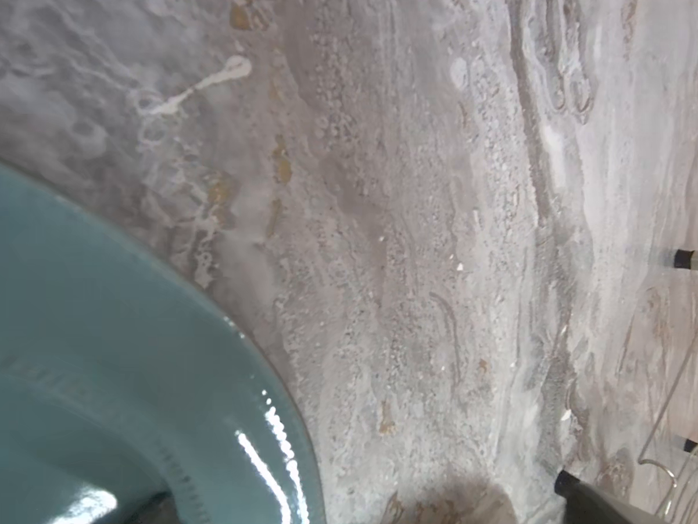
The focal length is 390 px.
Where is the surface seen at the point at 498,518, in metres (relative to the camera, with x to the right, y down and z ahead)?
(0.086, 0.138, 0.212)

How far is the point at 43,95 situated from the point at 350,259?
0.274 ft

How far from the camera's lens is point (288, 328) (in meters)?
0.12

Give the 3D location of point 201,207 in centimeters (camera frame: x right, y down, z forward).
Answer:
(-3.7, -1.2, 10.3)

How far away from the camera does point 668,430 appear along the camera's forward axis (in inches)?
16.43

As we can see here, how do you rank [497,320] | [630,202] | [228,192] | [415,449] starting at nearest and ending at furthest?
[228,192] → [415,449] → [497,320] → [630,202]

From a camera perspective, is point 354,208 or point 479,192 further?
point 479,192

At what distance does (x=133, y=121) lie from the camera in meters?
0.09

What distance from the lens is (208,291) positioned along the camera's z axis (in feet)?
0.35

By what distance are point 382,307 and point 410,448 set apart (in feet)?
0.20

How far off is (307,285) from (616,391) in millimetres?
303

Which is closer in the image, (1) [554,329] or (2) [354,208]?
(2) [354,208]

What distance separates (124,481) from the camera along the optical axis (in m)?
0.09

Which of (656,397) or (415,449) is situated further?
(656,397)

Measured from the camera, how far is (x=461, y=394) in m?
0.18

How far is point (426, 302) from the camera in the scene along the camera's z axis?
0.15 meters

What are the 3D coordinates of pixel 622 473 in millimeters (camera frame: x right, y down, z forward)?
(254, 183, 337)

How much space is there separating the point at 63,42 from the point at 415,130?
0.324 ft

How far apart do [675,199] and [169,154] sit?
0.38 meters

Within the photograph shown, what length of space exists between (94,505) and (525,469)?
0.22m

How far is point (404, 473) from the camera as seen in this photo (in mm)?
159

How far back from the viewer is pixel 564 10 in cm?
18.6

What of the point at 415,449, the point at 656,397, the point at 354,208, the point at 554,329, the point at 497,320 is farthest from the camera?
the point at 656,397
